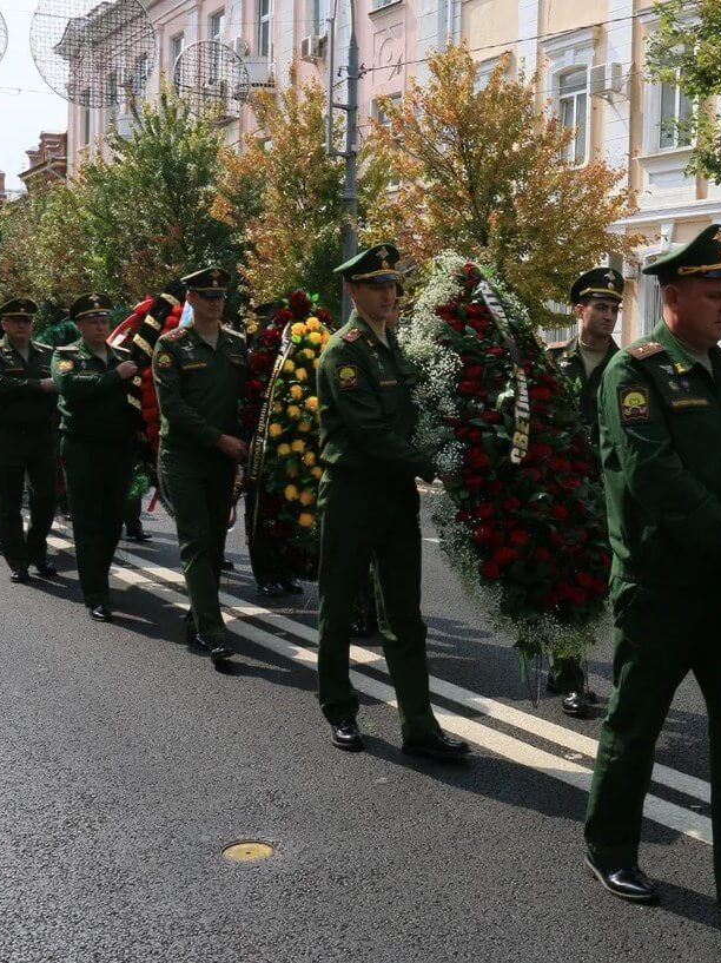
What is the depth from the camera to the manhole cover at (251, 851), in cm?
486.7
